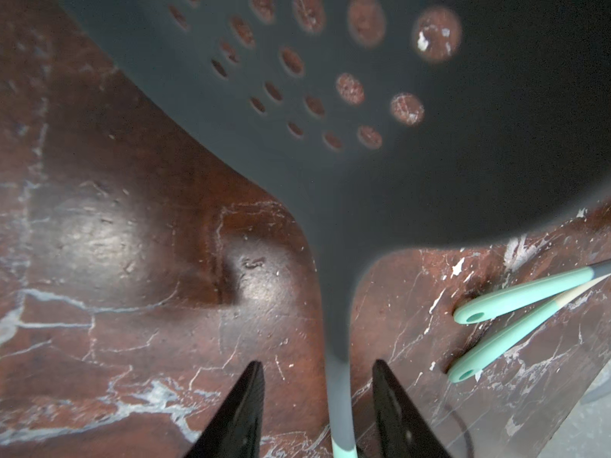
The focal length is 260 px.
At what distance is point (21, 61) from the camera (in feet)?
0.23

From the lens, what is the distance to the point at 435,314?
0.18 metres

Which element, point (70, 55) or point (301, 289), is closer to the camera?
point (70, 55)

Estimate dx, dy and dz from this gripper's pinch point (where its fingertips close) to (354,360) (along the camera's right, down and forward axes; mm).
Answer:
(26, 27, 64)

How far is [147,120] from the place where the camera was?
83mm

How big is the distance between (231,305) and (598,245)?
0.34 m

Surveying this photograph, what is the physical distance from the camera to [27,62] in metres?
0.07

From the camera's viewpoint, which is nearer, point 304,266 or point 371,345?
point 304,266

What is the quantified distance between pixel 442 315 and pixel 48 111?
216mm

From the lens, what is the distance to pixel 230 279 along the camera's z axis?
111mm

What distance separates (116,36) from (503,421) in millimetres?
469

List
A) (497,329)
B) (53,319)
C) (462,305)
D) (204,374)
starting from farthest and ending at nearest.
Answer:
(497,329) > (462,305) > (204,374) > (53,319)

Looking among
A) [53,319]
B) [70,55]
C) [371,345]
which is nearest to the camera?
[70,55]

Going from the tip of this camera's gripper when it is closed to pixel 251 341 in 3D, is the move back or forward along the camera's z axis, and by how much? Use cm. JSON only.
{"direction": "forward", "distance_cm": 3.1}

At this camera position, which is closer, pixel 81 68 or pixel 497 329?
pixel 81 68

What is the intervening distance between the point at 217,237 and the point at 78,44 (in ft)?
0.21

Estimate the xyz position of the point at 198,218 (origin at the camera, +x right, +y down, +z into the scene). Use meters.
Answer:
(-0.040, -0.004, 0.098)

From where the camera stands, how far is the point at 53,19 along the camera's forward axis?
69mm

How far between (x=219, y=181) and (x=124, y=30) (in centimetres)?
4.5

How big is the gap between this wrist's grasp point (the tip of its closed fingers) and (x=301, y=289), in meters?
0.04

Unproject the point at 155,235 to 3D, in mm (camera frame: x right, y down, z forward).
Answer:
(-53, 2, 95)

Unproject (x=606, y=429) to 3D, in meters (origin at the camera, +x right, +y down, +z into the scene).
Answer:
(0.532, 0.331, 0.423)

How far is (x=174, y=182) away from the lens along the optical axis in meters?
0.09

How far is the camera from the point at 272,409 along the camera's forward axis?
0.15m

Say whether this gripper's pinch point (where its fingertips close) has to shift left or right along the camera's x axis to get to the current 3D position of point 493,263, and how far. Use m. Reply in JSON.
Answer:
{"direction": "right", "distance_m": 0.132}

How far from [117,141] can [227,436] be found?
0.08 m

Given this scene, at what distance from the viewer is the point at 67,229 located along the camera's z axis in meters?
0.09
